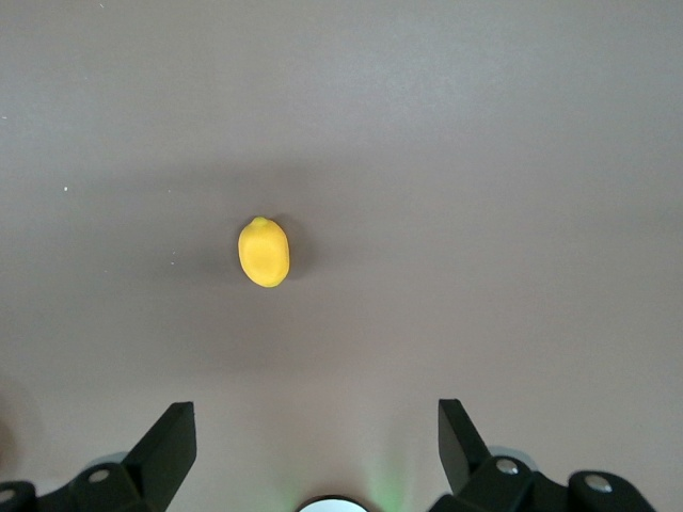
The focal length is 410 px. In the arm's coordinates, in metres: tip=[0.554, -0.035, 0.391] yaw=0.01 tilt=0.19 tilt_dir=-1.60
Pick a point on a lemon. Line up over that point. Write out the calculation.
Lemon: at (264, 248)
Where the gripper would land: (334, 212)
Offset right in the picture ≈ -0.085 m
Offset up in the picture ≈ -0.033 m
Picture right, in the arm's axes = (cos(yaw), sin(yaw)) = (cos(0.01), sin(0.01)) = (1.000, 0.010)
Picture up, in the arm's axes = (-sin(yaw), cos(yaw)) = (-0.010, 1.000)
Move = offset right × picture right + offset up × picture up = -0.085 × (1.000, 0.010) + (-0.033) × (-0.010, 1.000) = (-0.085, -0.034) m
New position = tip + move = (0.554, -0.035) + (-0.085, -0.034) = (0.469, -0.069) m
Distance to move = √((-0.085)² + (-0.034)²) = 0.092 m
Lined up before the move (within 0.02 m)? 0.092 ≥ 0.02, so no
